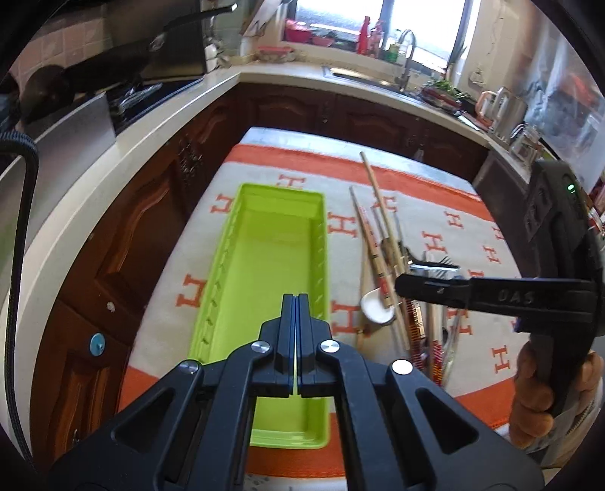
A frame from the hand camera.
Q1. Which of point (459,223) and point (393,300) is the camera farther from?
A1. point (459,223)

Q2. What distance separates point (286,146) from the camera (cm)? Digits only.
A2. 49.8

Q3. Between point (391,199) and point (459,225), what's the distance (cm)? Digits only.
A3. 17.2

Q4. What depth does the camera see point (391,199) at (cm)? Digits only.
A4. 41.8

